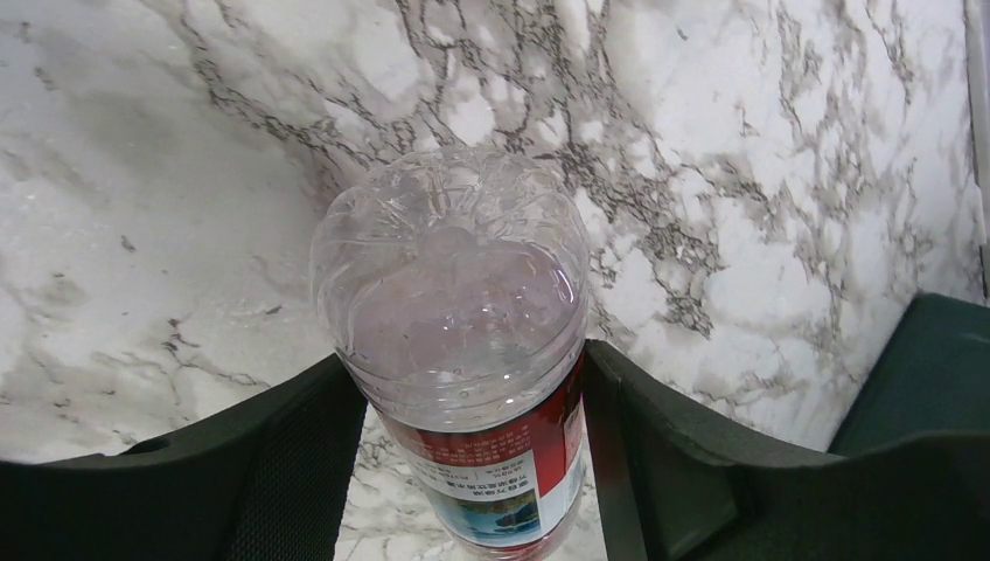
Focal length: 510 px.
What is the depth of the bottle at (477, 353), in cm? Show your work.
Physical size ≈ 5.8 cm
Endpoints: (337, 353), (580, 353)
Size in pixels = 580 − 337 = 243 px
Depth = focal length × physical size / size in pixels = 510 × 5.8 / 243 = 12.2 cm
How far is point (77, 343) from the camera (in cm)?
17.9
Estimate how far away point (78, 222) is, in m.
0.167
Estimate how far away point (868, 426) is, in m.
0.559
